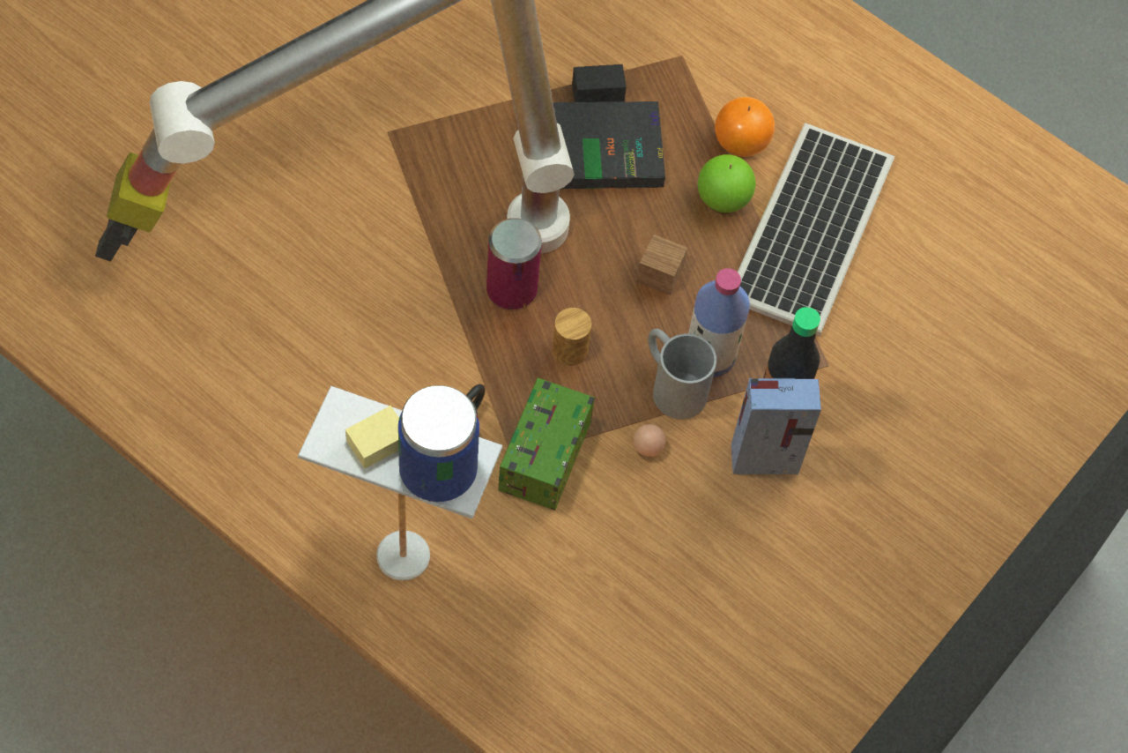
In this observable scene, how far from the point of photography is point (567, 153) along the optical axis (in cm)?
259.6

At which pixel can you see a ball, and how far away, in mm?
[649, 440], 2576 mm

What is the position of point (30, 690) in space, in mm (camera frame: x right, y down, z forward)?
(-855, 503, 3369)

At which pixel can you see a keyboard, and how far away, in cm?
(812, 225), 276.8 cm

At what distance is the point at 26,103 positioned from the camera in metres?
2.808

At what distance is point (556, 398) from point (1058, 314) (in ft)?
2.255

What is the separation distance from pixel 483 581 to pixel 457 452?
0.392 metres

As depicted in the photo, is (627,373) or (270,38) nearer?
(627,373)

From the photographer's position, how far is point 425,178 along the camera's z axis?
2.785 m

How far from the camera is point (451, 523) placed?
2.549 meters

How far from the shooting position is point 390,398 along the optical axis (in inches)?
103.38

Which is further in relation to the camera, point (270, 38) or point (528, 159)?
point (270, 38)

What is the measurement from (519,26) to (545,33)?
59.0 centimetres

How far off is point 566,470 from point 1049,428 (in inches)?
24.66

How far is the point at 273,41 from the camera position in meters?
2.880

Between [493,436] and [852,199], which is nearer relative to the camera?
[493,436]

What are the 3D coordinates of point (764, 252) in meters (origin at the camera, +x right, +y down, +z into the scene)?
(0.261, -0.161, 2.740)

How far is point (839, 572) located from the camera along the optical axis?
2.547m

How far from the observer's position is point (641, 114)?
2.826 metres
